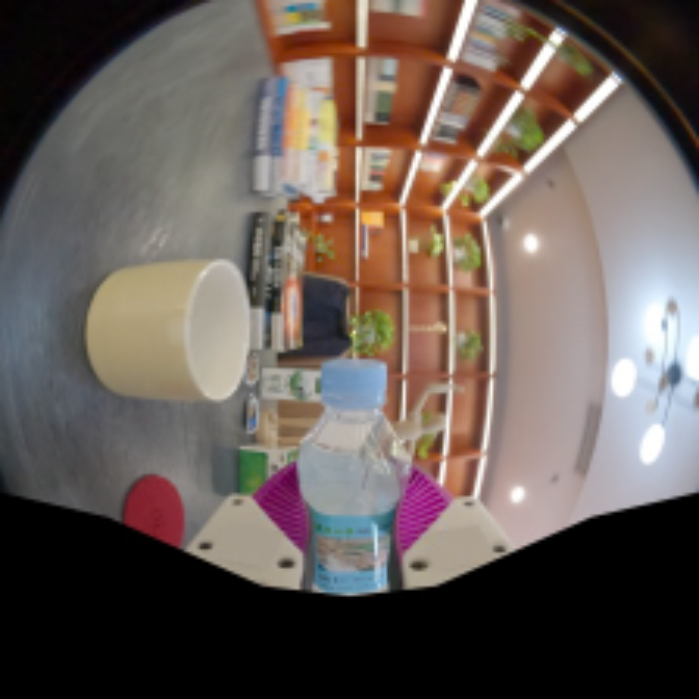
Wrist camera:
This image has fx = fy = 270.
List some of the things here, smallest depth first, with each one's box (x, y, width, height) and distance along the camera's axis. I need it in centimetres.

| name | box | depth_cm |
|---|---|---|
| red round coaster | [122, 474, 62, 72] | 14.3 |
| book | [247, 212, 21, 138] | 37.2 |
| book | [271, 212, 16, 141] | 40.5 |
| book | [281, 215, 25, 138] | 47.9 |
| green potted plant | [459, 175, 31, 31] | 188.6 |
| green potted plant | [350, 309, 46, 47] | 229.6 |
| green potted plant | [415, 412, 22, 47] | 230.3 |
| green potted plant | [452, 234, 29, 37] | 231.6 |
| green potted plant | [428, 225, 15, 34] | 234.2 |
| green potted plant | [456, 331, 28, 28] | 235.6 |
| green potted plant | [309, 234, 25, 28] | 236.1 |
| wooden bookshelf | [256, 0, 356, 496] | 248.5 |

